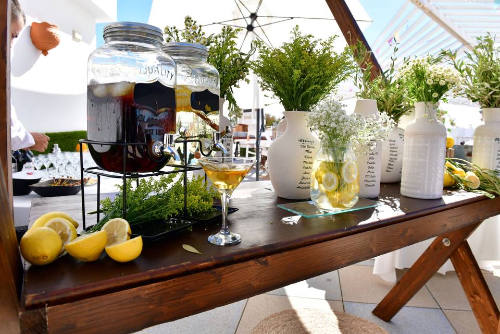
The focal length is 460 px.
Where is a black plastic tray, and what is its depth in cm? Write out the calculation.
Location: (175, 224)
Opposite edges: (132, 235), (238, 209)
Apparent span = √((238 - 132)² + (235 - 209)²) = 109 px
True span ≈ 21.9 cm
Distance = focal length × true span / apparent span = 460 × 21.9 / 109 = 92.4 cm
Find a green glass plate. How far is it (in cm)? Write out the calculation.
Location: (318, 213)
Opposite edges: (277, 206), (379, 204)
Apparent span = √((379 - 277)² + (206 - 204)²) = 102 px
True span ≈ 25.9 cm
Distance = focal length × true span / apparent span = 460 × 25.9 / 102 = 116.8 cm
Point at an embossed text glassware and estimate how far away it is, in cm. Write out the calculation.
Location: (129, 97)
Opposite edges: (127, 170), (133, 23)
Apparent span = √((133 - 127)² + (170 - 23)²) = 147 px
True span ≈ 28.9 cm
Distance = focal length × true span / apparent span = 460 × 28.9 / 147 = 90.4 cm
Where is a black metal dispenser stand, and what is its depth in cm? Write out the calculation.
Location: (133, 175)
Opposite edges: (81, 181), (209, 155)
Apparent span = √((209 - 81)² + (181 - 155)²) = 131 px
True span ≈ 26.4 cm
Distance = focal length × true span / apparent span = 460 × 26.4 / 131 = 92.7 cm
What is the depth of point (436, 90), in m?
1.327
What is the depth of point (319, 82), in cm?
124.4
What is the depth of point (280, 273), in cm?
88.4
